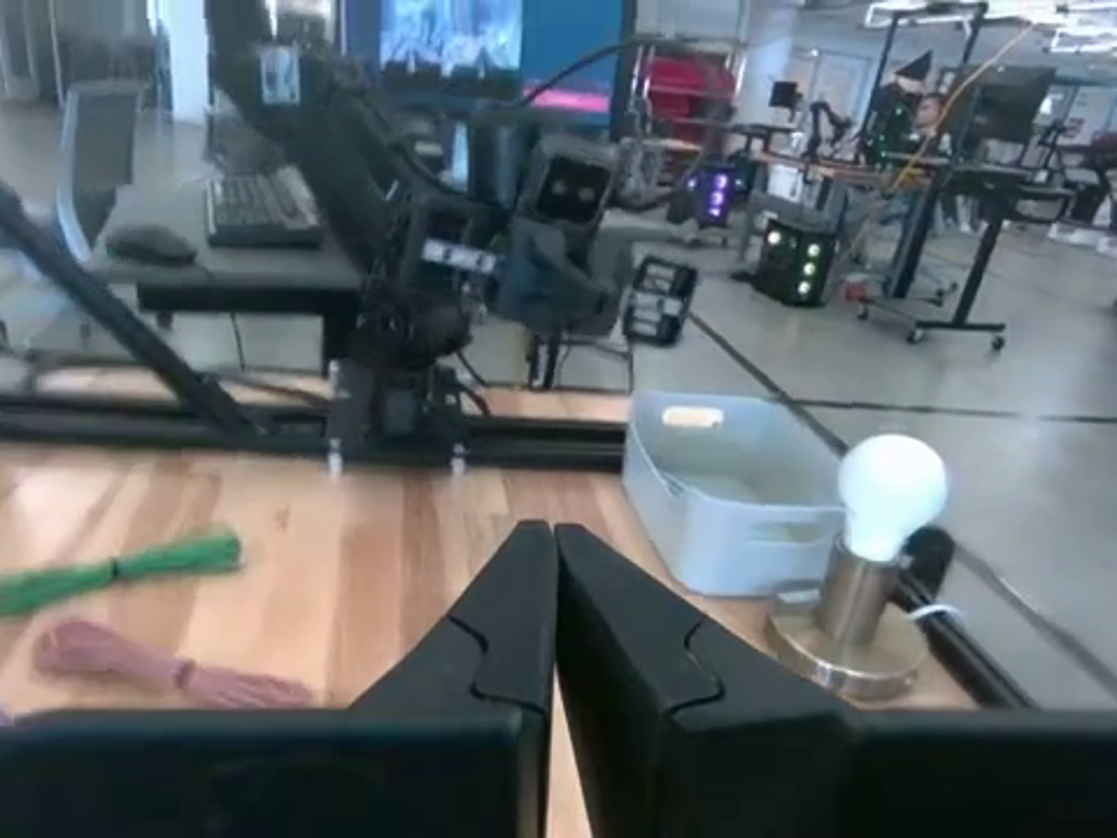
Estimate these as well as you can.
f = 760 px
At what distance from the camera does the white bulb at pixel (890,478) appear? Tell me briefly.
About 442 millimetres.
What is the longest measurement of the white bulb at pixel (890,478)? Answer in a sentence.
I'd put the white bulb at pixel (890,478) at 77 millimetres.
